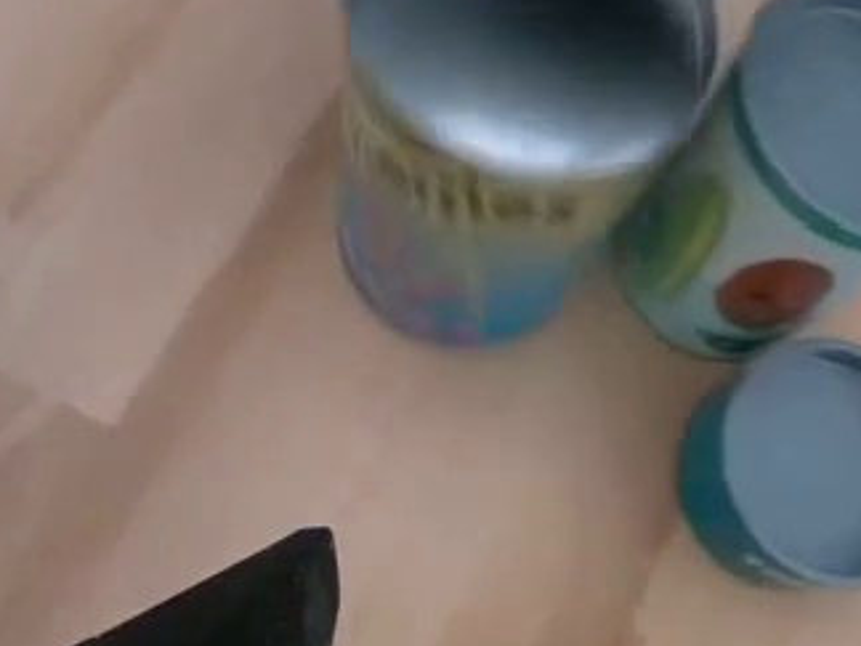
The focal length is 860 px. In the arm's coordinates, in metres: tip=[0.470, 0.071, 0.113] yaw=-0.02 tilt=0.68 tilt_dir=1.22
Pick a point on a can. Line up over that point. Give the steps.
Can: pixel (838, 171)
Spot straight below the gripper: (480, 607)
Error right in the image ≈ 0.060 m
Error up in the image ≈ 0.086 m
Image right, in the arm's axes = (cos(yaw), sin(yaw)) = (cos(-0.02), sin(-0.02)) = (1.000, -0.020)
Image up, in the arm's axes = (-sin(yaw), cos(yaw)) = (0.020, 1.000)
Move = error right * image right + error up * image up = 0.060 * (1.000, -0.020) + 0.086 * (0.020, 1.000) = (0.062, 0.085) m
New position = tip + move = (0.470, 0.071) + (0.062, 0.085) = (0.532, 0.156) m
Distance to move = sqrt(0.062^2 + 0.085^2) = 0.105 m
Lined up before the move (within 0.02 m)? 0.105 >= 0.02, so no
